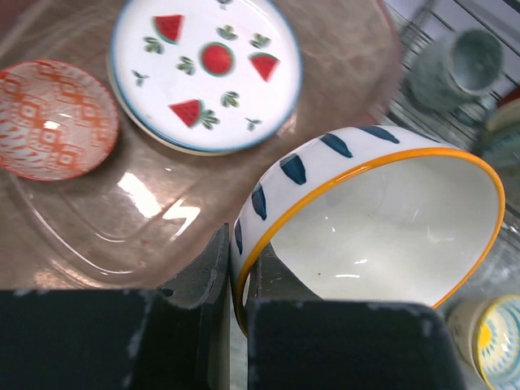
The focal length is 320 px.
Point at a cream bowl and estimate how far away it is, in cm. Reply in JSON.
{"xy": [376, 213], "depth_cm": 16.6}
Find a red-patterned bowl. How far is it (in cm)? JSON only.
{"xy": [58, 114], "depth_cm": 34.1}
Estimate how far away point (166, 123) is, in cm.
33.8
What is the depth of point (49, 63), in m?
0.304
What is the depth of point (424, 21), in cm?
47.1
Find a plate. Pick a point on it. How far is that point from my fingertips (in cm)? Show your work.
Where the fingertips would meet: at (246, 235), depth ≈ 14.9 cm
Plate: at (206, 71), depth ≈ 35.9 cm
Ahead = object depth − fingertip depth = 35.9 − 14.9 = 21.0 cm
Right of the fingertips ≈ -5.3 cm
Down from the fingertips ≈ -16.1 cm
Distance = √(ahead² + right² + down²) = √(21.0² + (-5.3)² + (-16.1)²) = 27.0 cm
